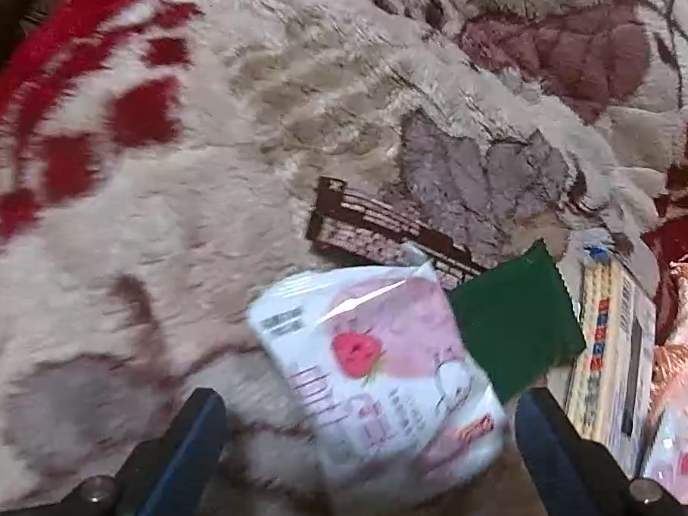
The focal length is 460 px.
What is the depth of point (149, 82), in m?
0.147
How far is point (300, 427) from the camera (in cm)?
13.7
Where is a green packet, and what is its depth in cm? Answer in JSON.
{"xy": [516, 324], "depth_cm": 17.0}
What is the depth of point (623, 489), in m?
0.070
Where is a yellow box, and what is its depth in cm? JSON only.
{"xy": [611, 347], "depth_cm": 18.7}
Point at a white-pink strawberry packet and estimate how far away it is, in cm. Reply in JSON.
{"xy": [383, 378], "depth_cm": 12.8}
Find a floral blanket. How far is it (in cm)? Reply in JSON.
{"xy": [240, 113], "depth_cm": 15.7}
